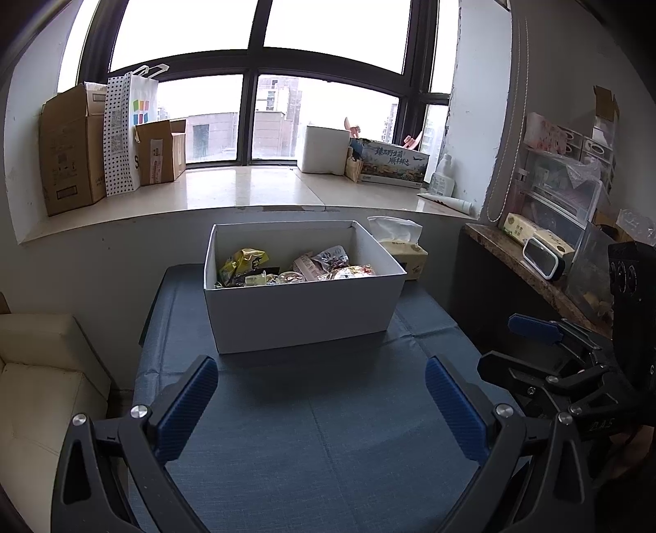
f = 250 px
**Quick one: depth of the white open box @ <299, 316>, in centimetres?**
It's 34.7 centimetres away.

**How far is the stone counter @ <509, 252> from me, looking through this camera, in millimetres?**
It's about 568 millimetres away.

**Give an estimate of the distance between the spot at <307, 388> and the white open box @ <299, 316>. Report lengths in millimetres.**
About 102 millimetres.

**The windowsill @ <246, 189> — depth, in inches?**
24.2 inches.

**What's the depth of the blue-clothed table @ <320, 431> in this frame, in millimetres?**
About 272 millimetres from the camera.

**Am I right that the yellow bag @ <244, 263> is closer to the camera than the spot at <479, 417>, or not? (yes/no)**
No.

